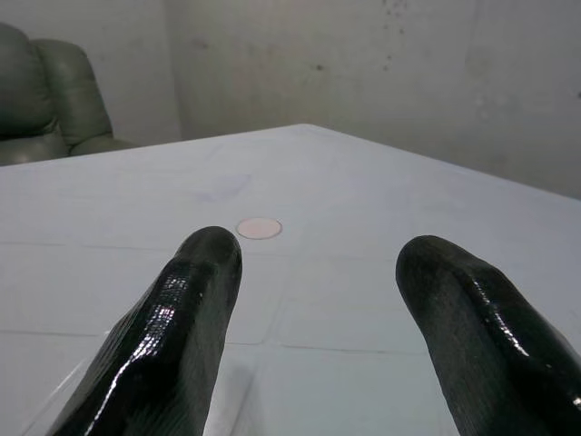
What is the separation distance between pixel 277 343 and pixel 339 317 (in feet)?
0.171

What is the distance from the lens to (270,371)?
0.752ft

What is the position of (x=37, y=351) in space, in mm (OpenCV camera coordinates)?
(-169, 89, 242)

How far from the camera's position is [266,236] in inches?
15.02

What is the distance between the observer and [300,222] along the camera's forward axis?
0.410 m

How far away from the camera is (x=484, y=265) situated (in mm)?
77

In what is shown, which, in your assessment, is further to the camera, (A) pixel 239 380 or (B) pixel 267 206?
(B) pixel 267 206

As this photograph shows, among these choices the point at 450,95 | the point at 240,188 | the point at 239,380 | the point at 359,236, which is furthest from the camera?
the point at 450,95

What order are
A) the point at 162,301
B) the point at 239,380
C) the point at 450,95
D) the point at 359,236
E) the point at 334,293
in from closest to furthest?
the point at 162,301
the point at 239,380
the point at 334,293
the point at 359,236
the point at 450,95

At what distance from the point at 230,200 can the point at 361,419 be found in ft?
1.033

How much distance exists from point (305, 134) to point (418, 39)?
1.033ft

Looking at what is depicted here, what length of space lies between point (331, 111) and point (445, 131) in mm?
284

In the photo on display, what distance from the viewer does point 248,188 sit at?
49.9 centimetres

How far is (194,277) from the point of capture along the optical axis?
71mm

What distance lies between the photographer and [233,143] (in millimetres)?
799

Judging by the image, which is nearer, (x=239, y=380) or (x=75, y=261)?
(x=239, y=380)

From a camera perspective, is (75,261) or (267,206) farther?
(267,206)

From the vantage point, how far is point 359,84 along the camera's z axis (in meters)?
0.880

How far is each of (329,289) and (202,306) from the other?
24.5 cm

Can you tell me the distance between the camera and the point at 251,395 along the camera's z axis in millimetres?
214

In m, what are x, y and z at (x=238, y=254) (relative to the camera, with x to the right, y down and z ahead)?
(-0.015, 0.011, 0.101)

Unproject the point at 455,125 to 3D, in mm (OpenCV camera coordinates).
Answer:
(345, -194, 801)
